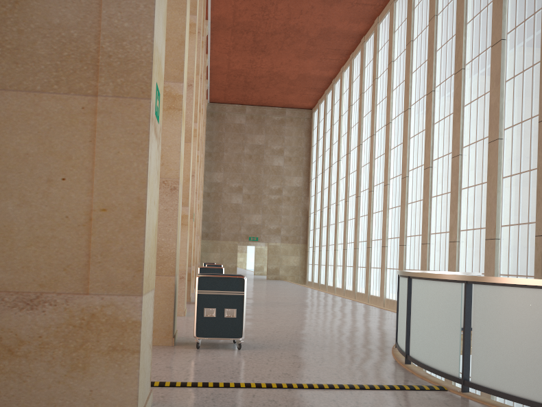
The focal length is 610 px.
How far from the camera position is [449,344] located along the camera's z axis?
9.35 meters

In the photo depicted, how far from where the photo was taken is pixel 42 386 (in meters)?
6.12

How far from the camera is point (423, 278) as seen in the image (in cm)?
1046

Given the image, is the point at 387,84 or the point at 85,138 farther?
the point at 387,84

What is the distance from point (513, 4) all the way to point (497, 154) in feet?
16.8

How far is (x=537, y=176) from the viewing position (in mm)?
18568

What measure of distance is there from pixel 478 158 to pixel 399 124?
1050cm

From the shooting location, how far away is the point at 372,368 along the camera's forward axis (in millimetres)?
10728

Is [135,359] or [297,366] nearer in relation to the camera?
[135,359]

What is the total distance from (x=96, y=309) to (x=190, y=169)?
44.7 feet

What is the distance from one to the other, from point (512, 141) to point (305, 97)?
125 ft

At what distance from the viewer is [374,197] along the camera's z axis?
37.5 meters

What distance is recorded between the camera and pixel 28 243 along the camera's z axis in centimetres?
626

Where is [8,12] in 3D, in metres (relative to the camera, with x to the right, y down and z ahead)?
(-2.70, -1.96, 6.46)

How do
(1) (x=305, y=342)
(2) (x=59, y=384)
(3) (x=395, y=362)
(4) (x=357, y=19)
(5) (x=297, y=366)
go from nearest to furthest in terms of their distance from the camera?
(2) (x=59, y=384), (5) (x=297, y=366), (3) (x=395, y=362), (1) (x=305, y=342), (4) (x=357, y=19)

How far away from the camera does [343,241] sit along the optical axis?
44688mm

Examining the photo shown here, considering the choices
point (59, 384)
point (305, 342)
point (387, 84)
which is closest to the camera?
point (59, 384)

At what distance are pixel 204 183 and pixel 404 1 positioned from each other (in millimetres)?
31395

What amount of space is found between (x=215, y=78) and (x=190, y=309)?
34.6 m

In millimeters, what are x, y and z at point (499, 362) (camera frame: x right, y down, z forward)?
(3141, 2188, 8179)

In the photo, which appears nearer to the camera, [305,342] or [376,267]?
[305,342]

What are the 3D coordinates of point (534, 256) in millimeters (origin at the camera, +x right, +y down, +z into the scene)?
(8175, 1640, 18676)

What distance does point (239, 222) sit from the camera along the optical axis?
60.5 m
